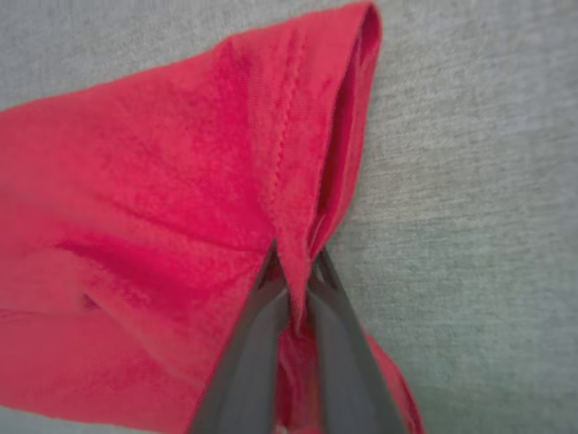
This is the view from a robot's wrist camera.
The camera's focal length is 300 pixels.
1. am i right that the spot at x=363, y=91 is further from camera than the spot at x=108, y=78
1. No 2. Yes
1
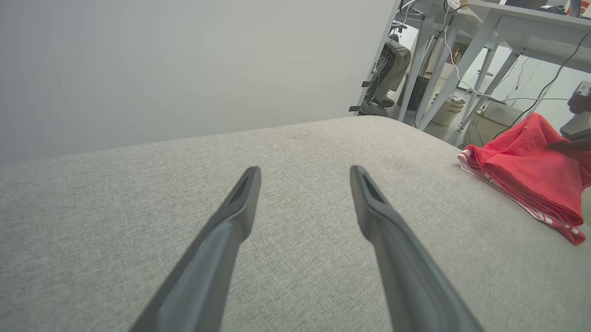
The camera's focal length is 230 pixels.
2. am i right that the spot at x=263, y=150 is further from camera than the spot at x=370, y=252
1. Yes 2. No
1
